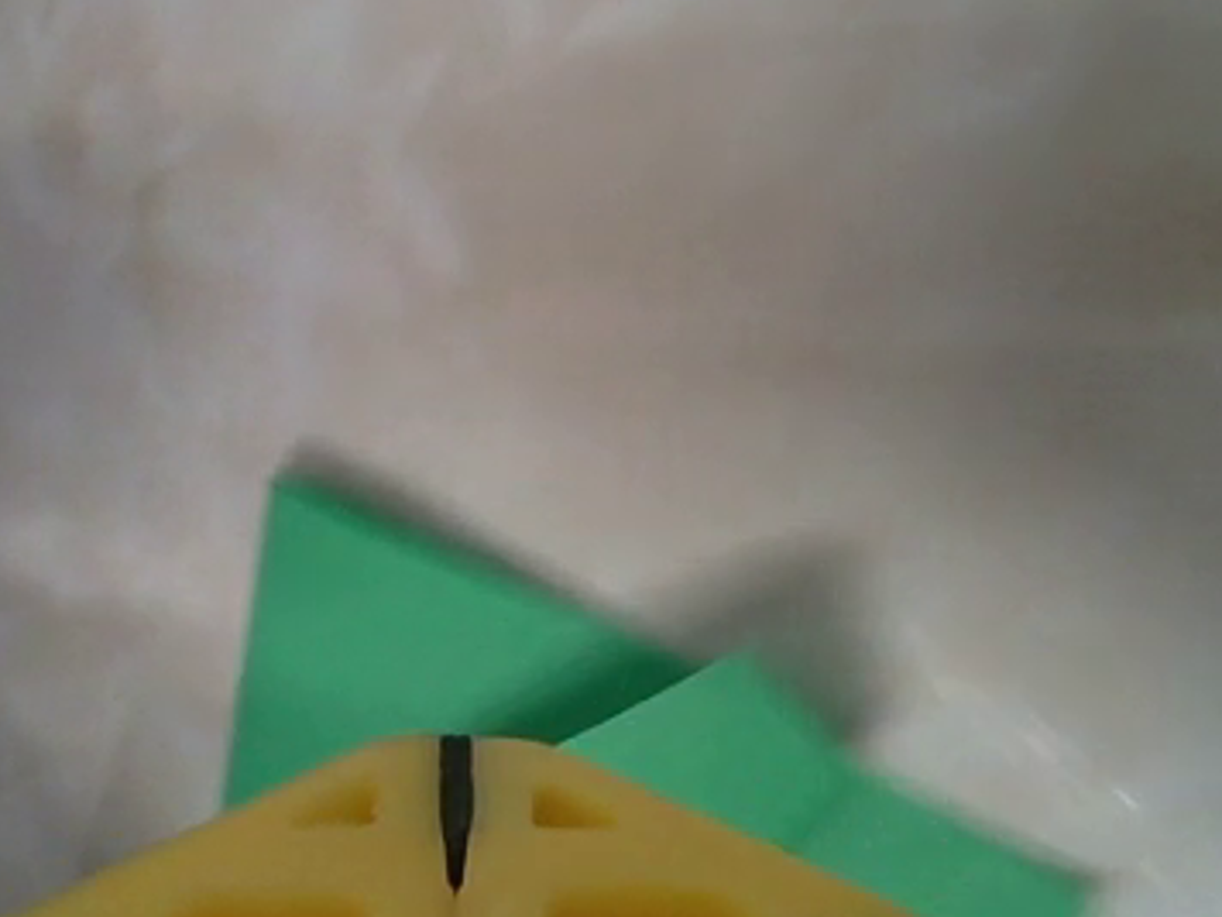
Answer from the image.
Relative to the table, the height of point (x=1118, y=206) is 0 millimeters.
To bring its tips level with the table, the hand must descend 45 millimeters.
